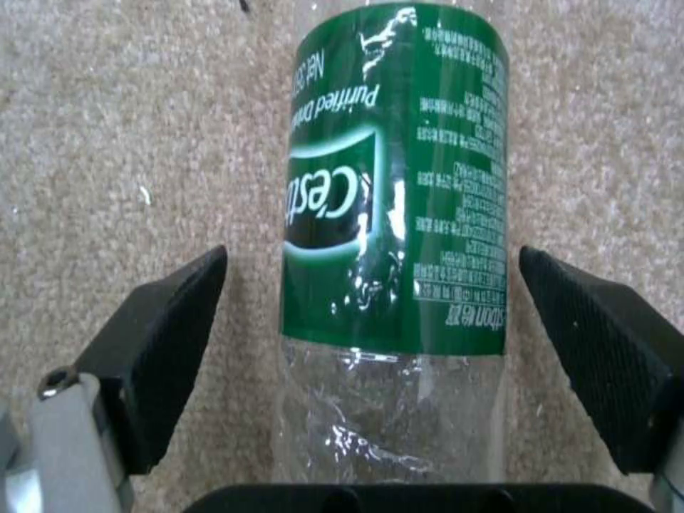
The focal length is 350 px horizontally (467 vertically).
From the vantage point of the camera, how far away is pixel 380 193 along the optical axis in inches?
2.79

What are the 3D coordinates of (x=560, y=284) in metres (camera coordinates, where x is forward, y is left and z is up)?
(0.098, -0.063, -0.006)

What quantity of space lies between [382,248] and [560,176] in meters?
0.11

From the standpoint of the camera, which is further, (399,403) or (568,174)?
(568,174)

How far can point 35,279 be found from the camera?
0.402 ft

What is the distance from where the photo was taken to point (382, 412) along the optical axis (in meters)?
0.07

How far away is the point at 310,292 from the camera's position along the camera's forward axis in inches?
3.01

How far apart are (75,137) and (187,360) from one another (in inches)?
3.44

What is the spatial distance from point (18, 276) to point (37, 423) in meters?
0.09

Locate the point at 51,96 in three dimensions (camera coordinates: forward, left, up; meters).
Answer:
(0.129, 0.108, 0.045)

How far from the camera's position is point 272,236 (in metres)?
0.13

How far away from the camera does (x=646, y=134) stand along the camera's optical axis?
0.14 meters

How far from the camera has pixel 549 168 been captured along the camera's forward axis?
0.14 m

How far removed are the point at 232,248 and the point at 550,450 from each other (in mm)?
129

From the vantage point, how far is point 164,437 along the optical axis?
0.08m

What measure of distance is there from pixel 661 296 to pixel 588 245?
0.110 feet

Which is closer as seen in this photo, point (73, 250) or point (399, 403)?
point (399, 403)

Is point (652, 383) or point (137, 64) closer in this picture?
point (652, 383)

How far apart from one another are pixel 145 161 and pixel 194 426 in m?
0.07

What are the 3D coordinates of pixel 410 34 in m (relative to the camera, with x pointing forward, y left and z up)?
(0.072, -0.014, 0.034)

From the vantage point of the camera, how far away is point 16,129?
128 mm
